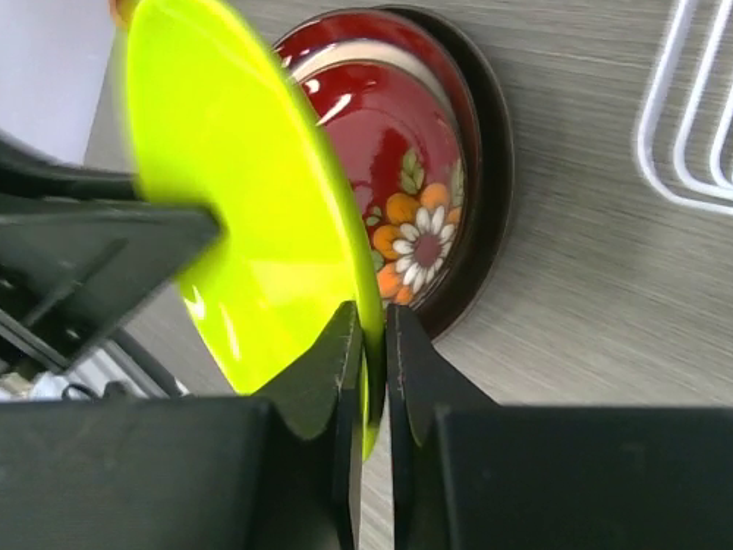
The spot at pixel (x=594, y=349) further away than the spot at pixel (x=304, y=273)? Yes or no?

yes

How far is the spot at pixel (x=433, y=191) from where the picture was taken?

31.2 cm

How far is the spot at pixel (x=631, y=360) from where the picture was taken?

27.6 cm

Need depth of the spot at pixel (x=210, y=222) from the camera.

21.0 cm

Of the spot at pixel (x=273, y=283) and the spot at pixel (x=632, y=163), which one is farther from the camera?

the spot at pixel (x=632, y=163)

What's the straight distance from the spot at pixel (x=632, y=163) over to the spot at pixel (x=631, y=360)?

9.7 cm

